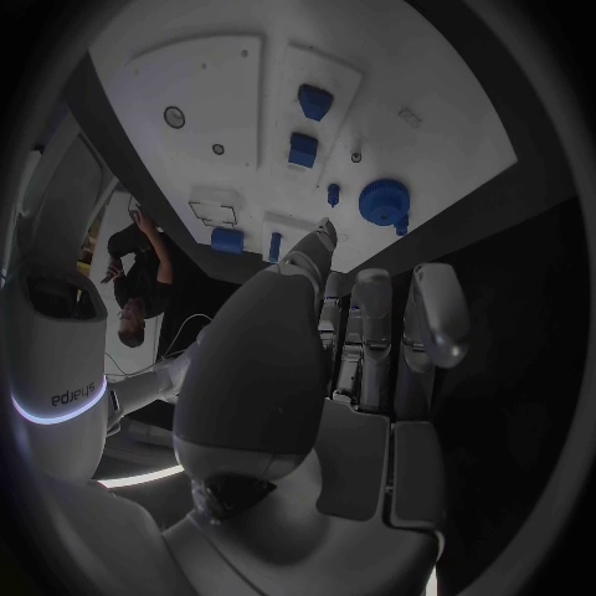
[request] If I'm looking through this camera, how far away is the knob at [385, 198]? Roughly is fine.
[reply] 16 centimeters.
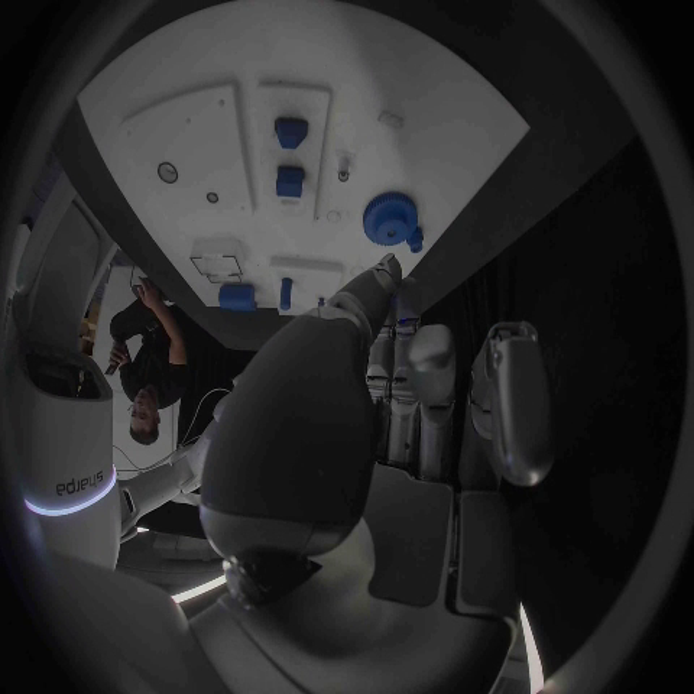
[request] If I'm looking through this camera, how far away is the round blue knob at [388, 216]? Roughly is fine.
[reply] 18 centimeters.
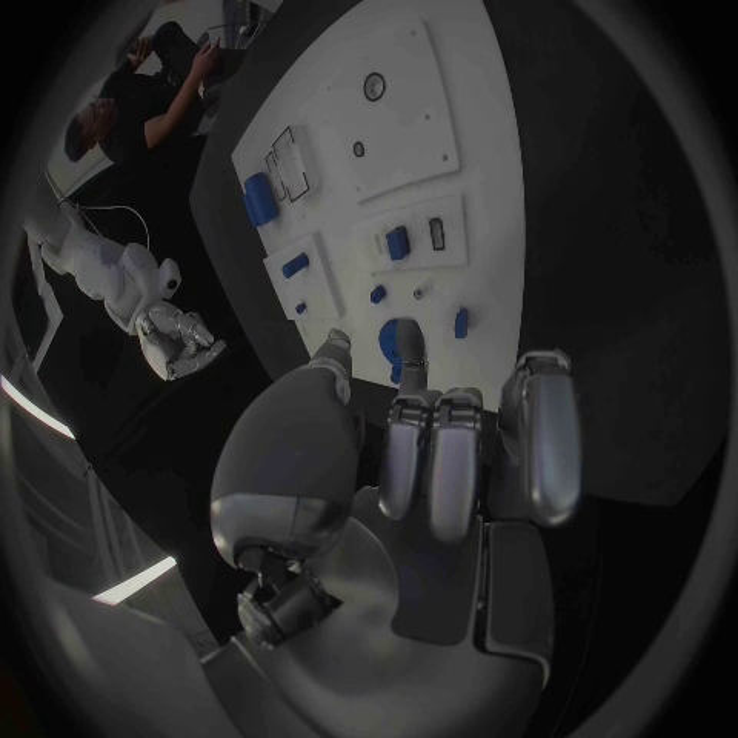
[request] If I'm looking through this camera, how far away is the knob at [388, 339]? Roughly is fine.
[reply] 27 centimeters.
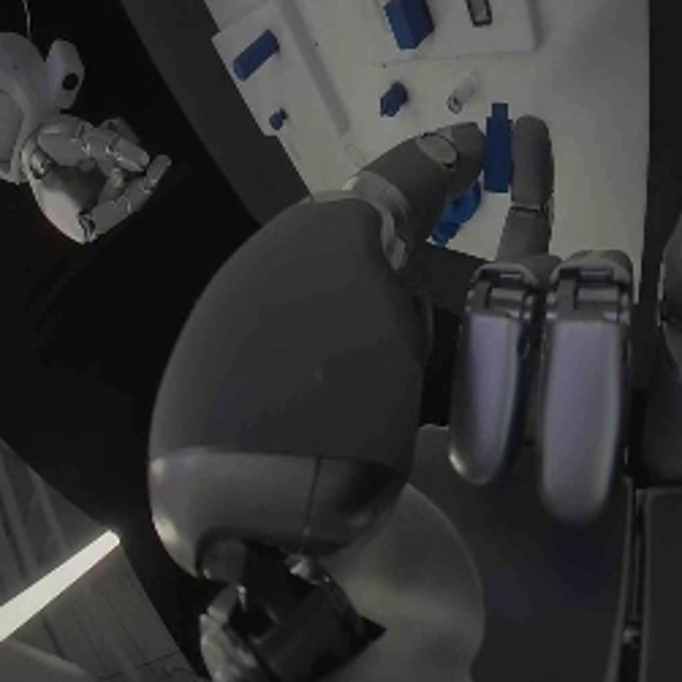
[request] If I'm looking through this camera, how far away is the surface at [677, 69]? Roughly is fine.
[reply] 9 centimeters.
